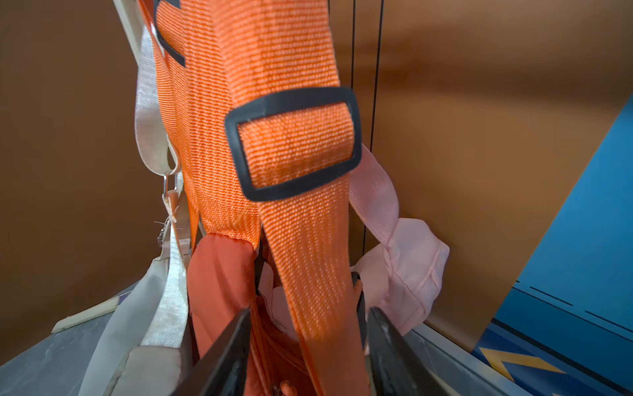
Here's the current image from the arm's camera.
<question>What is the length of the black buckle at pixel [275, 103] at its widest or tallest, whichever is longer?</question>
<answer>0.045 m</answer>
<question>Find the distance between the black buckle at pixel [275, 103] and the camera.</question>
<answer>0.067 m</answer>
